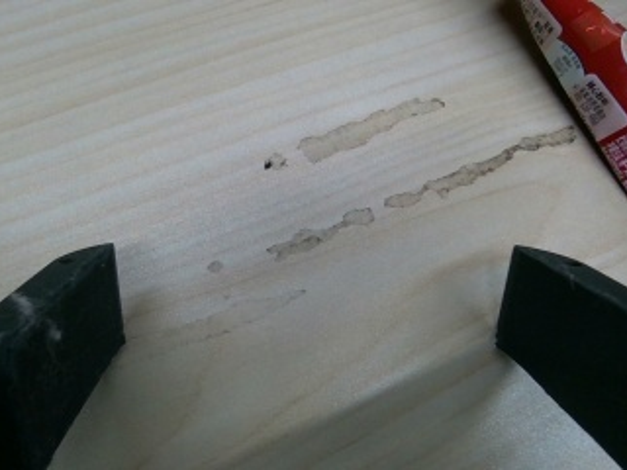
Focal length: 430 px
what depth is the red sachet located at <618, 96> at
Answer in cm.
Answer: 11.6 cm.
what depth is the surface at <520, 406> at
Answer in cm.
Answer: 9.8 cm.
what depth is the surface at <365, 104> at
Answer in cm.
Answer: 12.5 cm.
